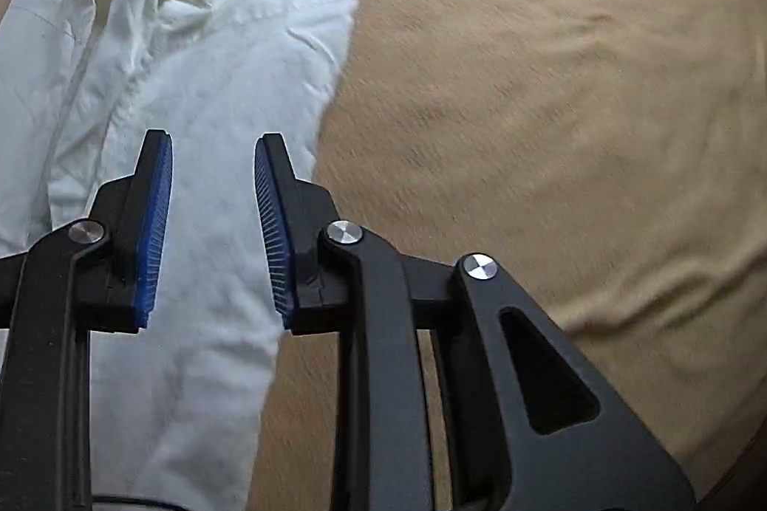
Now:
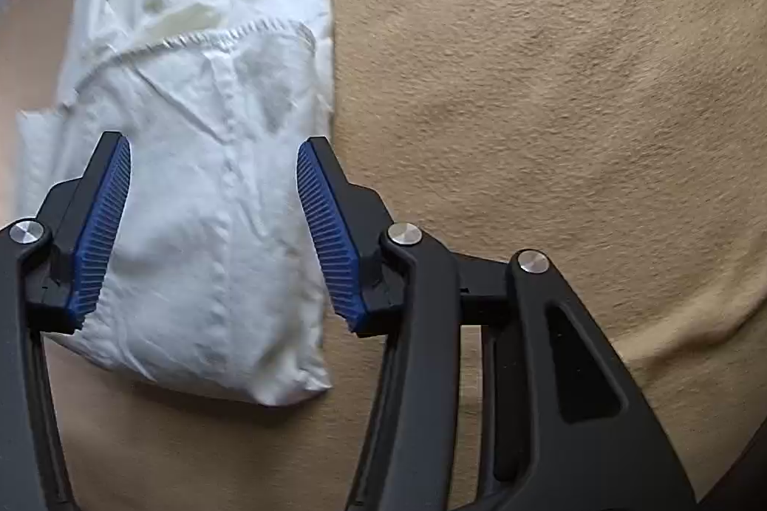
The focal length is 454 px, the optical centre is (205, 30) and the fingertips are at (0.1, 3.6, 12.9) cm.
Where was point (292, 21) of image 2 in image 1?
out of view
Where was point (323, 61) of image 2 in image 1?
[340, 39]
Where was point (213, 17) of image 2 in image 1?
out of view
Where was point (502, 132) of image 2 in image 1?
[479, 142]
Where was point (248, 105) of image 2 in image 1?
[267, 54]
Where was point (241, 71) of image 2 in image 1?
[265, 24]
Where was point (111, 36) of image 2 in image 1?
out of view
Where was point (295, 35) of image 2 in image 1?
[320, 12]
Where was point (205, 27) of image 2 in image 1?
out of view
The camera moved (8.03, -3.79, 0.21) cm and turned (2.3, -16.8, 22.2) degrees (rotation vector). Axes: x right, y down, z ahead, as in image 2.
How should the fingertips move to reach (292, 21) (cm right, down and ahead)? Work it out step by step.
Same point in image 1: out of view, so can't triangulate
Depth ≈ 20.6 cm
Right of the camera = (x - centre x) · depth / focal length = (292 - 205) · 20.6 / 454 = 3.9 cm
Down from the camera = (y - centre y) · depth / focal length = (21 - 30) · 20.6 / 454 = -0.4 cm
From the fingertips = (right, down, depth) - fingertips = (3.9, -0.4, 20.6) - (0.1, 3.6, 12.9) = (3.8, -4.0, 7.7) cm
Would the fingertips close on that exact spot? no
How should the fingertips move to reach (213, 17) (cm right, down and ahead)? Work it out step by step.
Same point in image 1: out of view, so can't triangulate
Depth ≈ 25.2 cm
Right of the camera = (x - centre x) · depth / focal length = (213 - 205) · 25.2 / 454 = 0.4 cm
Down from the camera = (y - centre y) · depth / focal length = (17 - 30) · 25.2 / 454 = -0.7 cm
From the fingertips = (right, down, depth) - fingertips = (0.4, -0.7, 25.2) - (0.1, 3.6, 12.9) = (0.3, -4.3, 12.3) cm
Would the fingertips close on that exact spot? no
